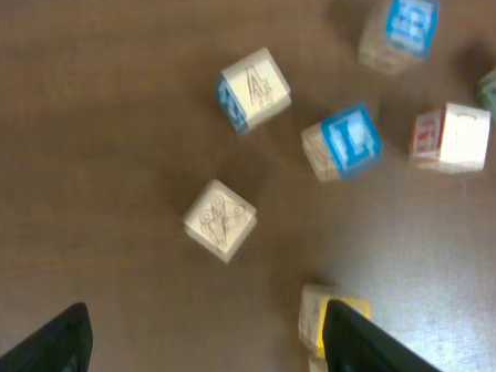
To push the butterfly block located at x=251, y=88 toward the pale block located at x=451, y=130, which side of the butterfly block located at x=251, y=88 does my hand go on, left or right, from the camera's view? left
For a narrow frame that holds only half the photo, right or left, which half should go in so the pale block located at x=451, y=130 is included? right
